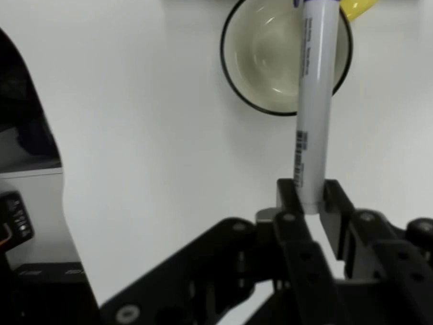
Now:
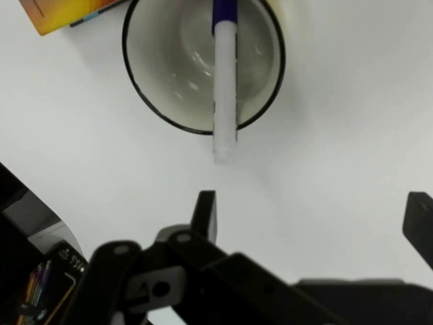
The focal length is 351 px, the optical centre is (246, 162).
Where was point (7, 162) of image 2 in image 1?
[39, 81]
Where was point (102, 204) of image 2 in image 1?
[109, 153]
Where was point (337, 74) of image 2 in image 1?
[363, 114]
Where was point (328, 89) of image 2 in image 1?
[352, 124]
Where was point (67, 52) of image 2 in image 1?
[153, 12]
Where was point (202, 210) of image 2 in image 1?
on the gripper
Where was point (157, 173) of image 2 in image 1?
[176, 143]
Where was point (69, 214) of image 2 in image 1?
[71, 152]
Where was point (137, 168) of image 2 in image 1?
[161, 132]
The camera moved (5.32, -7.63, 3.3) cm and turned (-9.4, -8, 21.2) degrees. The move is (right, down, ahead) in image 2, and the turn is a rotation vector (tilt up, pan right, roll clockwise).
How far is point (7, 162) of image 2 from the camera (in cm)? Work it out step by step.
Match in image 1: (39, 81)
Lens distortion: small
Corrected for the turn = (39, 81) rotated by (9.4, 8, -21.2) degrees = (70, 98)
Shift in y = 98 - 162 = -64 px
Pixels from centre = 98 - 162 = -64 px
Depth = (focal length × move down - pixels from centre × move ahead) / shift = (351 × (-7.63) - (-64) × 3.3) / (-64) = (-2678.13 - (-211.2)) / (-64) = -2466.93 / (-64) = 38.5 cm
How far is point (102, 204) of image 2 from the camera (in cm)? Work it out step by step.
Match in image 1: (109, 153)
Lens distortion: small
Corrected for the turn = (109, 153) rotated by (9.4, 8, -21.2) degrees = (157, 138)
Shift in y = 138 - 204 = -66 px
Pixels from centre = 138 - 162 = -24 px
Depth = (focal length × move down - pixels from centre × move ahead) / shift = (351 × (-7.63) - (-24) × 3.3) / (-66) = (-2678.13 - (-79.2)) / (-66) = -2598.93 / (-66) = 39.4 cm
